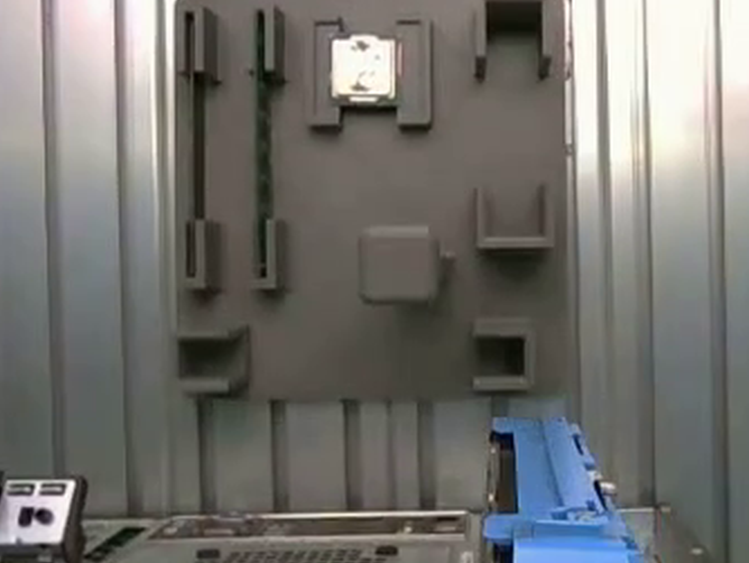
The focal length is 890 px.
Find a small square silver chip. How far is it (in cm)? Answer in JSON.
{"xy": [362, 59], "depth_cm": 45.8}
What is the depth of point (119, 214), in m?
0.479
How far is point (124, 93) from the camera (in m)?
0.479
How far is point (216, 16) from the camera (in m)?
0.468
